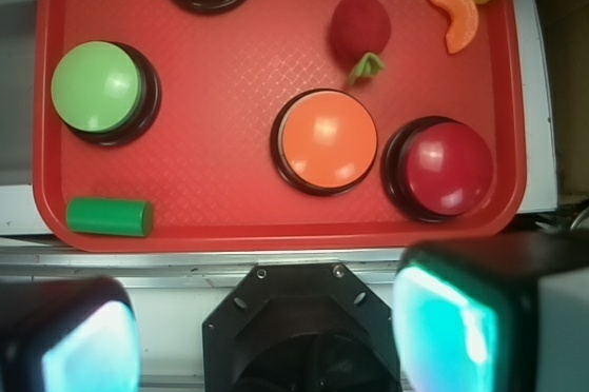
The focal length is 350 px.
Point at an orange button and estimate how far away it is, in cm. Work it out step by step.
Pixel: (327, 138)
Endpoints: (327, 90), (327, 190)
Apparent size = 190 - 90 = 100 px
Actual size ≈ 7.6 cm
Distance = focal length * actual size / apparent size = 350 * 7.6 / 100 = 26.6 cm
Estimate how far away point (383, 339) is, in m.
0.265
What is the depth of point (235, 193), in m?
0.291
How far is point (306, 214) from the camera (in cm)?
29.2
